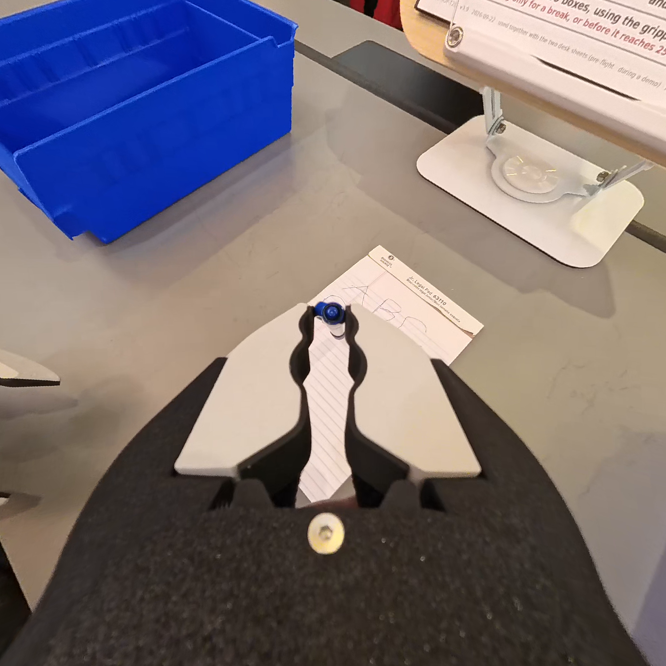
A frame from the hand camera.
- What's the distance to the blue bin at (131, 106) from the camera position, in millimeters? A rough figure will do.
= 230
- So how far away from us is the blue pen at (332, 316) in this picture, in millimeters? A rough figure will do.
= 136
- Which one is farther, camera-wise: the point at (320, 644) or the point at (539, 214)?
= point at (539, 214)
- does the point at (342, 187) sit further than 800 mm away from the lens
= No
